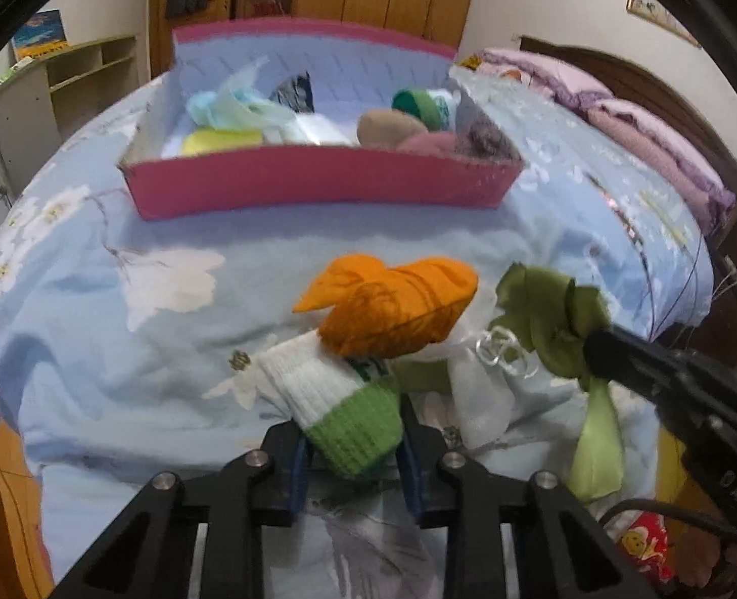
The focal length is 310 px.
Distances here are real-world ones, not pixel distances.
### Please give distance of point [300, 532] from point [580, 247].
30.1 centimetres.

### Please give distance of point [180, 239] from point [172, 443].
11.2 centimetres.

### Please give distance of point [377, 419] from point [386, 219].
14.1 centimetres.

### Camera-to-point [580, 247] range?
23.8 centimetres.

